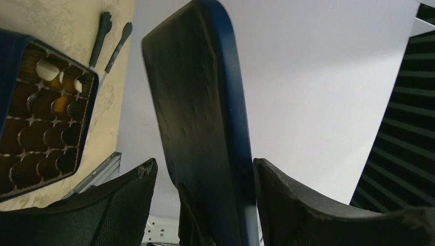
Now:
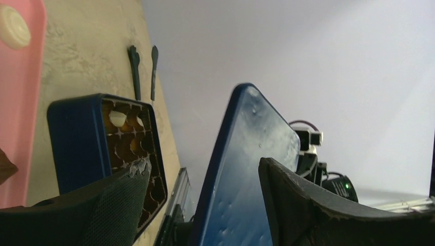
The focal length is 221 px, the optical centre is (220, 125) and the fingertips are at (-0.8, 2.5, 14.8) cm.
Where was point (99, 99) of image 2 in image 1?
[27, 41]
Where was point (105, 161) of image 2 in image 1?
[2, 105]
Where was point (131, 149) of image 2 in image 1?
[52, 108]
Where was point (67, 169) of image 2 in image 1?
out of view
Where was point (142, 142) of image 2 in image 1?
[70, 107]
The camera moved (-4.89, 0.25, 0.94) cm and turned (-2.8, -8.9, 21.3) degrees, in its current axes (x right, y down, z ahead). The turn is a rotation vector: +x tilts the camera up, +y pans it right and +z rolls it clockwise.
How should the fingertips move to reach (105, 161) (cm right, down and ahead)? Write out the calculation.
In image 1: (2, 105)
Lens distortion: small
Corrected for the turn = (2, 105) rotated by (2.8, 8.9, -21.3) degrees = (66, 162)
Disparity in x = 66 − 105 = -39 px
Pixels from centre = 66 − 220 = -154 px
Depth = (focal length × move right − pixels from centre × move ahead) ÷ disparity = (221 × (-4.89) − (-154) × 0.94) ÷ (-39) = (-1080.69 − (-144.76)) ÷ (-39) = -935.93 ÷ (-39) = 24.0 cm
Right of the camera = (x − centre x) × depth ÷ focal length = (105 − 220) × 24.0 ÷ 221 = -12.5 cm
Down from the camera = (y − centre y) × depth ÷ focal length = (161 − 125) × 24.0 ÷ 221 = 3.9 cm
Offset = (right, down, depth) − fingertips = (-12.5, 3.9, 24.0) − (-0.8, 2.5, 14.8) = (-11.7, 1.4, 9.2) cm
Would closing now pinch that exact spot? no
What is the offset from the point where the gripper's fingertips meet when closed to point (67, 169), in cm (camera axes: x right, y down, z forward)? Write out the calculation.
In image 1: out of view, so can't triangulate
Depth by eye ≈ 23.6 cm
Right of the camera ≈ -16.6 cm
Down from the camera ≈ 4.9 cm
Offset = (right, down, depth) − fingertips = (-16.6, 4.9, 23.6) − (-0.8, 2.5, 14.8) = (-15.8, 2.4, 8.8) cm
Would closing now pinch that exact spot? no
